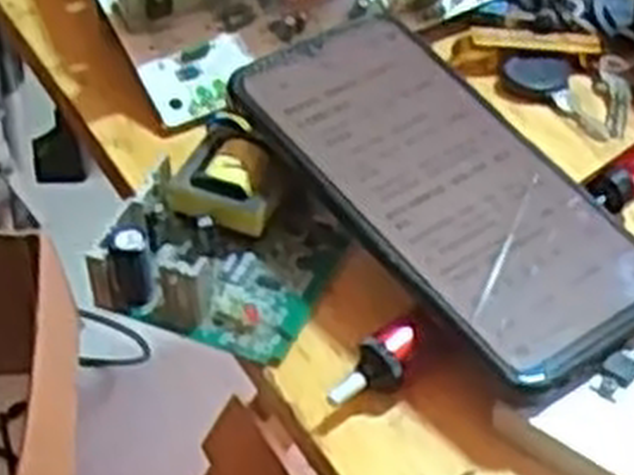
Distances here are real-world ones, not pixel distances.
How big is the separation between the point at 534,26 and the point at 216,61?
13.6 cm

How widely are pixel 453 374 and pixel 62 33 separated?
249 millimetres

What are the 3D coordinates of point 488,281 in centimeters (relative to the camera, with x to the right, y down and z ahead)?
(5.6, 1.4, 40.4)

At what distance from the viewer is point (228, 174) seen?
44.9cm

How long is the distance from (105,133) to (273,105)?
3.51 inches

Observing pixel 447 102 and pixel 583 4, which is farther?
pixel 583 4

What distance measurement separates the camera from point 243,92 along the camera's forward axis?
0.450 meters

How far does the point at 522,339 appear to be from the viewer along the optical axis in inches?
15.35

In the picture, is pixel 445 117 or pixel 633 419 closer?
pixel 633 419

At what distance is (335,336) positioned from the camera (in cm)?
43.2

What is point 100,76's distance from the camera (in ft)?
1.760

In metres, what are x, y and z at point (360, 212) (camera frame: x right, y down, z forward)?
(0.015, -0.008, 0.418)

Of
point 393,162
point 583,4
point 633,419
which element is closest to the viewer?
point 633,419

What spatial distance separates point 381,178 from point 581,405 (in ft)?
0.340

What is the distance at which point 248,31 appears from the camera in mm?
518

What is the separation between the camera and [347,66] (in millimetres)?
463

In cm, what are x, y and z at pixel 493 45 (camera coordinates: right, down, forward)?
(7.4, -8.1, 52.6)

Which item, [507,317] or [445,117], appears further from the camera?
[445,117]

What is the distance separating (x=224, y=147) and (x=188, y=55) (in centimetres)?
6.9

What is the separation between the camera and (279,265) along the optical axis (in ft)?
1.468

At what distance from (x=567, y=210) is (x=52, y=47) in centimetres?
24.2

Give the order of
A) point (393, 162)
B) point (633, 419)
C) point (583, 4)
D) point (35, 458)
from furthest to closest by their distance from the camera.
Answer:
point (35, 458), point (583, 4), point (393, 162), point (633, 419)

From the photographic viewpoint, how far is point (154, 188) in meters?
0.445
